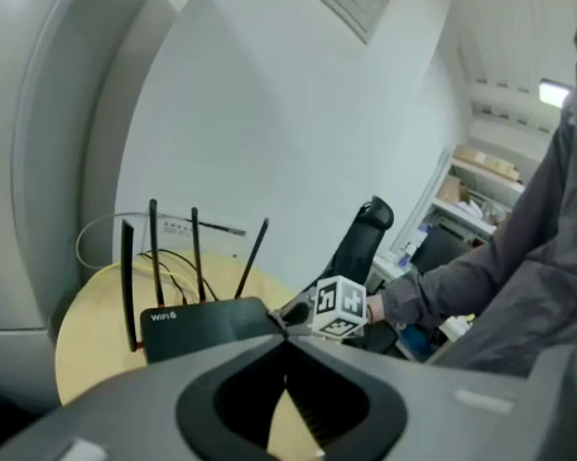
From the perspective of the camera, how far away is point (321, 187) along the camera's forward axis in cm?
69.6

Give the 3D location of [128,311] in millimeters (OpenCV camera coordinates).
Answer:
(-200, 97, 180)

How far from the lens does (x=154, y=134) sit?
0.38 m

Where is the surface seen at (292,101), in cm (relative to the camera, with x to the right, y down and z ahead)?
(1.3, -37.5, 50.5)

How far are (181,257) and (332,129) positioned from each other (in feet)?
2.01

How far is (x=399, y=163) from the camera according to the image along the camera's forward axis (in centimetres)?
116.4

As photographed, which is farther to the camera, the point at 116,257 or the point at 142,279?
the point at 116,257

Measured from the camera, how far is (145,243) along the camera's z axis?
0.48 m

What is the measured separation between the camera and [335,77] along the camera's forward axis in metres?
0.52

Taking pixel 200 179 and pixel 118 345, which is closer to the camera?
pixel 118 345

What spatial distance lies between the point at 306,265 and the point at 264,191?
1.371 feet

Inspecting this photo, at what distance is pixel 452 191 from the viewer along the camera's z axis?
4.664ft

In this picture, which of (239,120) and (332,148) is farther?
(332,148)

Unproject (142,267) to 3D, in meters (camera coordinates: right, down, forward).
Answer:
(-0.332, 0.078, 0.361)

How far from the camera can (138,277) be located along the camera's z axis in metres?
0.34

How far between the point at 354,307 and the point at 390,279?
3.842 ft

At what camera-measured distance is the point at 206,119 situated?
16.82 inches

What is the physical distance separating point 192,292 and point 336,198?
61.5 centimetres

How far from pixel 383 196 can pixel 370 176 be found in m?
0.51

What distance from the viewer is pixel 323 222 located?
0.79 m

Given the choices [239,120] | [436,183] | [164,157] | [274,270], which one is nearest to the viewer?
[164,157]

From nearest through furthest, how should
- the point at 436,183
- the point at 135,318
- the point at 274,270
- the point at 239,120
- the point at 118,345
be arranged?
the point at 118,345
the point at 135,318
the point at 239,120
the point at 274,270
the point at 436,183

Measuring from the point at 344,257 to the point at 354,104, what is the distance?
0.79m
